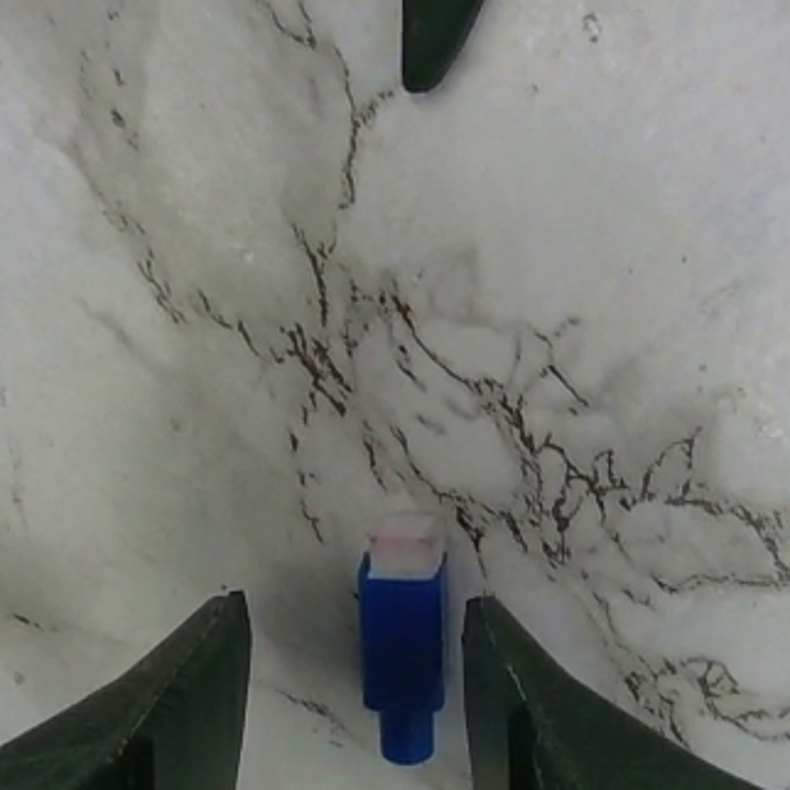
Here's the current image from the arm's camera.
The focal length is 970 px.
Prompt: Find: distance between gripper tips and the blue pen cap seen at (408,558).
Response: 0.5 inches

